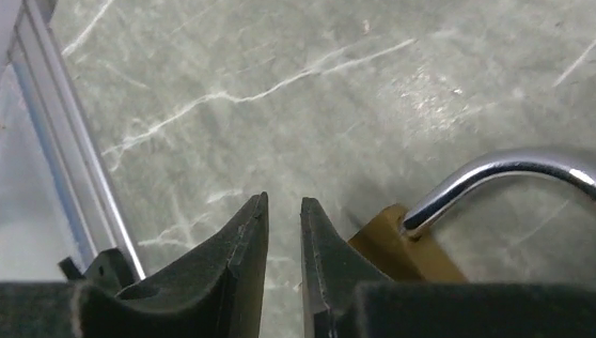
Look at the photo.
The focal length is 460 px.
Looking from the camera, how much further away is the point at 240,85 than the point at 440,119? 5.8 cm.
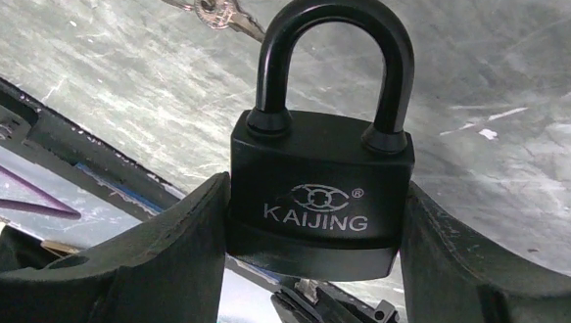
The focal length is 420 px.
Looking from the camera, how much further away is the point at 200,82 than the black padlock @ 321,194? 10.2 cm.
